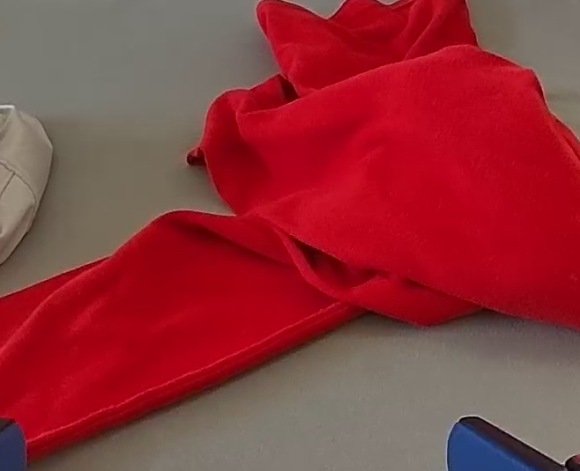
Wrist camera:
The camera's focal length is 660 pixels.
Distance from camera to the point at (x=235, y=416): does it exceed 6 inches?

Yes

Can you tell how far the point at (x=375, y=101) is from the camera?

13.2 inches

the point at (x=303, y=22) vs the point at (x=236, y=182), which is further away

The point at (x=303, y=22)

For this image, determine the depth of the point at (x=504, y=359).

11.4 inches

